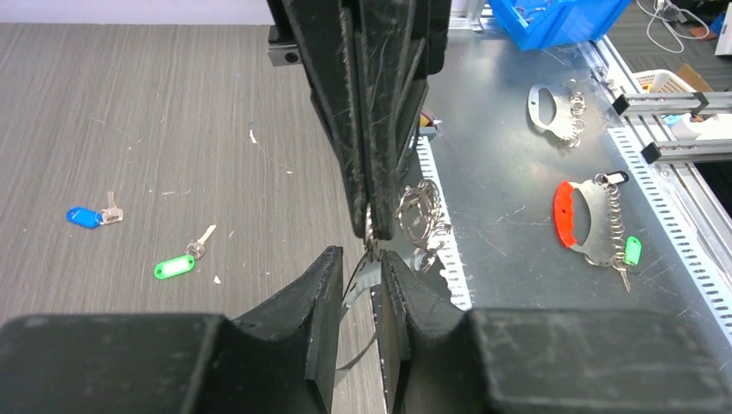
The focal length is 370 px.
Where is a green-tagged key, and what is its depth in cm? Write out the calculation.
Pixel: (179, 265)
Endpoints: (154, 273), (194, 260)
Span in the image = √((194 - 154)² + (273 - 260)²) = 42 px
Real span ≈ 5.1 cm
Distance from the camera = focal length × real span / span in the image = 370 × 5.1 / 42 = 44.9 cm
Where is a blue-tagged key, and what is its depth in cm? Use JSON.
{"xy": [85, 217], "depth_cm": 48.6}
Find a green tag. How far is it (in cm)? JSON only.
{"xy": [634, 247], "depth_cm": 54.0}
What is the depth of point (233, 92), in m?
0.626
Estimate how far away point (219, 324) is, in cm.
3.7
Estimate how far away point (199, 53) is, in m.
0.666
